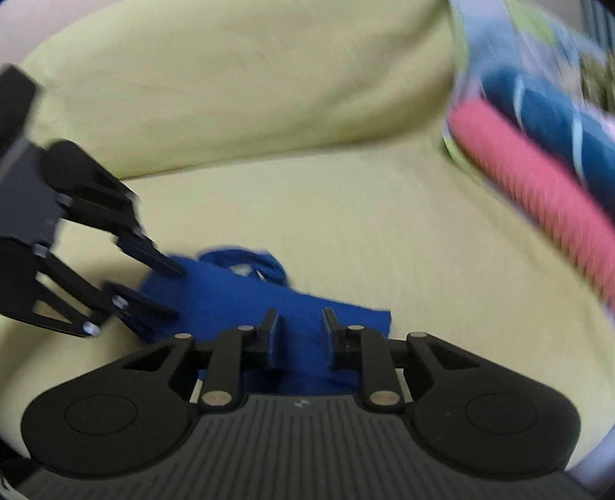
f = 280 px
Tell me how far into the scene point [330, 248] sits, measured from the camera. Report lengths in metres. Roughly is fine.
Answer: Point [330, 248] sits about 0.29m away.
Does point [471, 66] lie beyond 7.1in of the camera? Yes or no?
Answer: Yes.
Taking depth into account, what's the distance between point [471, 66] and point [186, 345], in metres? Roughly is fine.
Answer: approx 0.66m
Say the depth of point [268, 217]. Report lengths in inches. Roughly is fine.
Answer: Roughly 14in.
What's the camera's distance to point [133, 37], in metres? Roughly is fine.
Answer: 0.41m.
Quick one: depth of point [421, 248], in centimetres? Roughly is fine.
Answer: Estimated at 28cm.
